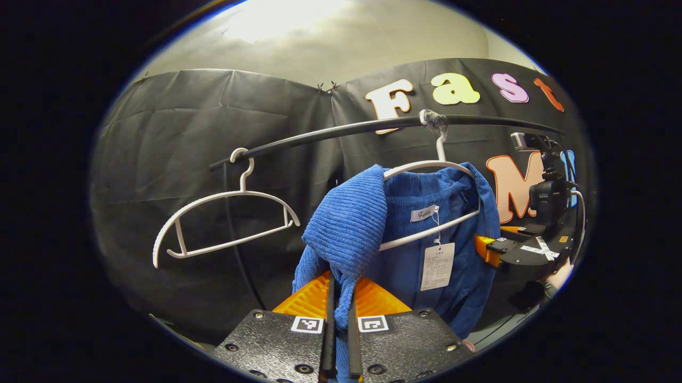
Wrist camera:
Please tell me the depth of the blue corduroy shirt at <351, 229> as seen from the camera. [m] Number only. 0.103
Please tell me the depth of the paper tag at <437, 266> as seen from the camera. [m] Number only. 0.195
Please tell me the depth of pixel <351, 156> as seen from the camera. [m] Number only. 0.900
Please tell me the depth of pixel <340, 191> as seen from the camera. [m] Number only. 0.130
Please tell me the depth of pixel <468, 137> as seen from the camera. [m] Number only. 0.498
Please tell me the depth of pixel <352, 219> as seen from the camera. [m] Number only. 0.107
